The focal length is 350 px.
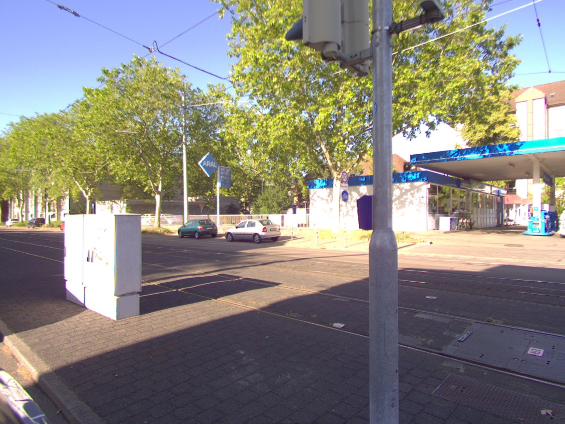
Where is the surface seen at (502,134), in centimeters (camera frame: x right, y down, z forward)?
(3021, -1025, 4772)

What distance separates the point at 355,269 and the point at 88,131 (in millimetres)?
27635

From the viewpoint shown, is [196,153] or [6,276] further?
[196,153]

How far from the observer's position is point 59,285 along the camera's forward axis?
7247mm

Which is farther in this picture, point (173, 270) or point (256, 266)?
point (256, 266)

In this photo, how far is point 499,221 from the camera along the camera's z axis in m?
41.3

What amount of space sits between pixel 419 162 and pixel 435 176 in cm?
189

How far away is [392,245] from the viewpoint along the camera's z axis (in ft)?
57.3

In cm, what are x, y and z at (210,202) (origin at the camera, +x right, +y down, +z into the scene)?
(-1078, -131, 5313)

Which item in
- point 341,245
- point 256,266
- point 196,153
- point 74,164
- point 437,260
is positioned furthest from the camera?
point 74,164

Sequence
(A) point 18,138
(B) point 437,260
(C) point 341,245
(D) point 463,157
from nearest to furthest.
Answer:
(B) point 437,260, (C) point 341,245, (D) point 463,157, (A) point 18,138

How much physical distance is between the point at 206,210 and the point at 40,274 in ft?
151

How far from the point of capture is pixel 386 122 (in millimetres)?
1862

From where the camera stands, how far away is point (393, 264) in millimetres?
10316

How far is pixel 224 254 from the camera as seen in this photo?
12.8m

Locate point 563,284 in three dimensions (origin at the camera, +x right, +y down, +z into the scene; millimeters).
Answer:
(5453, 1364, 6744)

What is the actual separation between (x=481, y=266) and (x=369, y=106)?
9691 millimetres

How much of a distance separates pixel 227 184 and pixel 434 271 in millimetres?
25782

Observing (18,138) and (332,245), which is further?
(18,138)

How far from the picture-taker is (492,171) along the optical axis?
26742 millimetres

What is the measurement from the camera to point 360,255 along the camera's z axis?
1346 centimetres

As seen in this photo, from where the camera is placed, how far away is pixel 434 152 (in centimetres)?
2197

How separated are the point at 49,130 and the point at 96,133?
1584 centimetres
